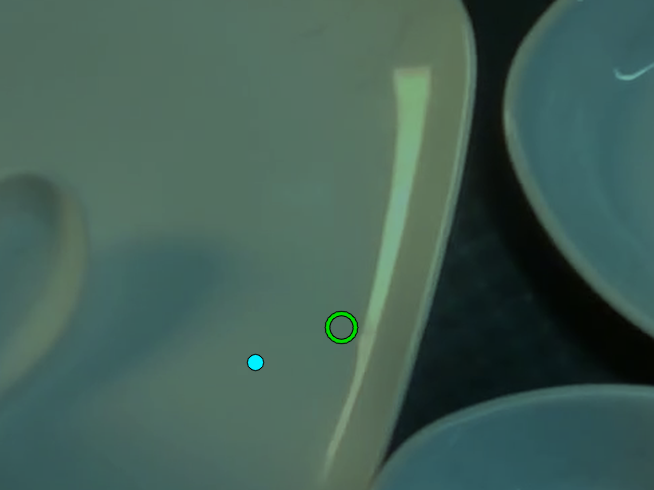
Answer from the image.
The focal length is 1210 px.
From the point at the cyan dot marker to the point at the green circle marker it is 2.6 cm.
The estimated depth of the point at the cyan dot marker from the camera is 35.3 cm.
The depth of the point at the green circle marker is 35.3 cm.
